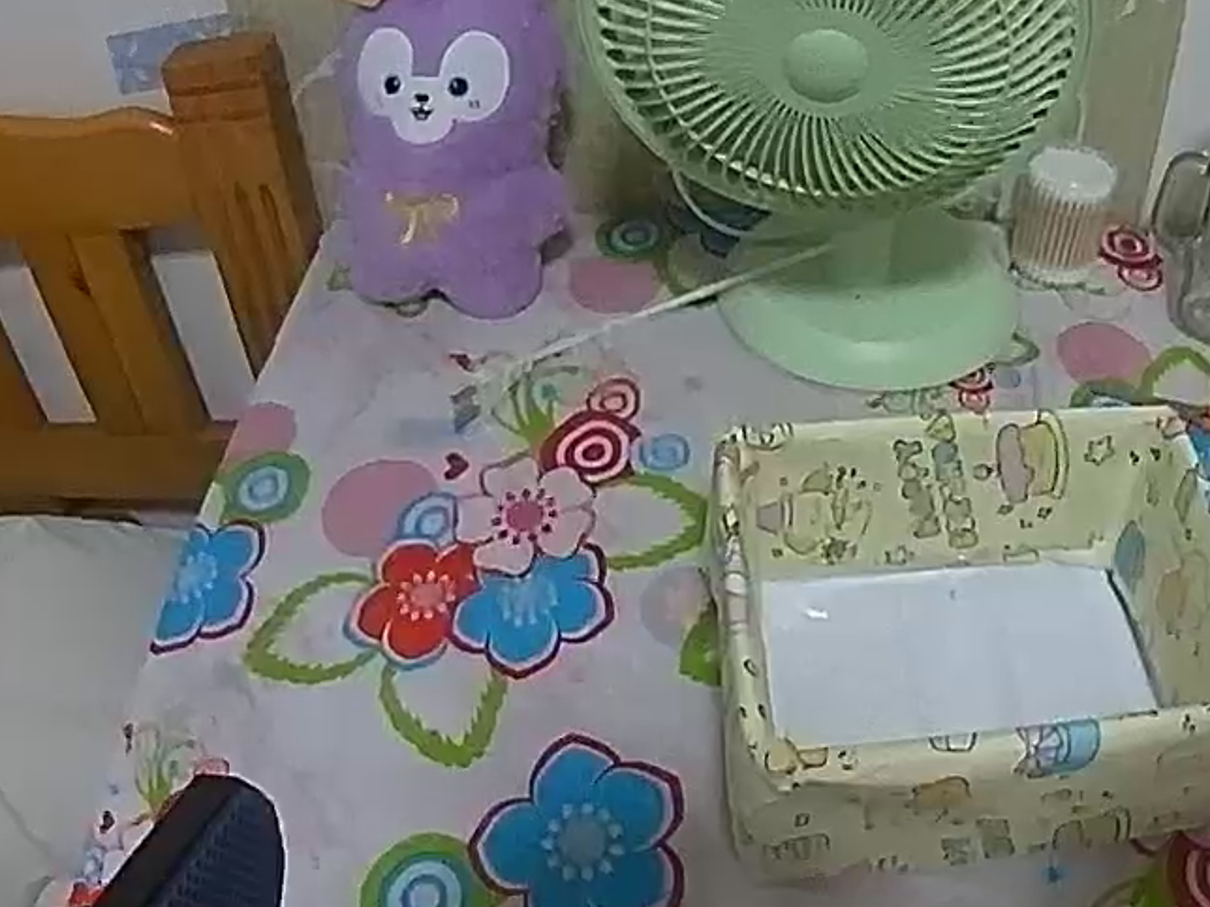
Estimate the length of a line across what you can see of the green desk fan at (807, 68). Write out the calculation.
True size ≈ 20.7 cm
Endpoints: (576, 7), (1039, 130)
Apparent size = √((1039 - 576)² + (130 - 7)²) = 479 px
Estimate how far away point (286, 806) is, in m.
0.435
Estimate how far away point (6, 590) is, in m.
0.572
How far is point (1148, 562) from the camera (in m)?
0.477
